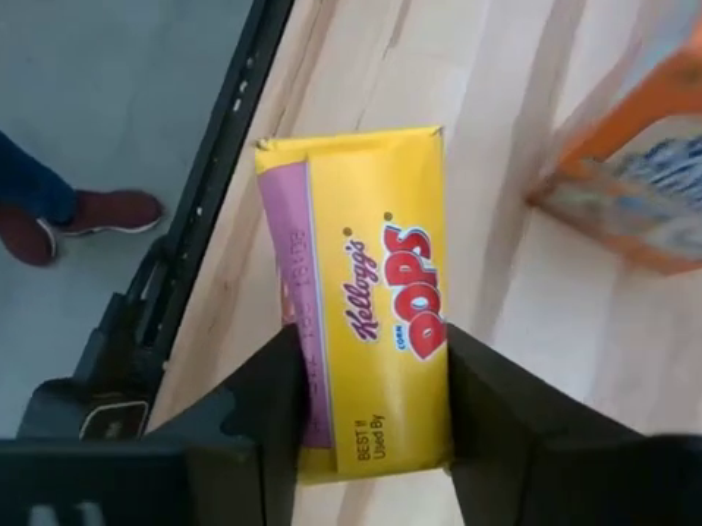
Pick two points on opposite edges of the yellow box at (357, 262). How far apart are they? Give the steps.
Actual size ≈ 5.9 cm
Edges: (347, 134), (376, 475)
Size in the image = √((376 − 347)² + (475 − 134)²) = 342 px
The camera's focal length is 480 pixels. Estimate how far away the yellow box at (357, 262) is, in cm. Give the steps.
Distance from the camera = focal length × actual size ÷ size in the image = 480 × 5.9 ÷ 342 = 8.3 cm
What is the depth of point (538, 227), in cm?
21.7
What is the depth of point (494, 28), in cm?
23.6
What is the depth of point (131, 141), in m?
1.135
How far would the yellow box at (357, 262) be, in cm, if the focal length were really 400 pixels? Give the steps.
Distance from the camera = focal length × actual size ÷ size in the image = 400 × 5.9 ÷ 342 = 6.9 cm
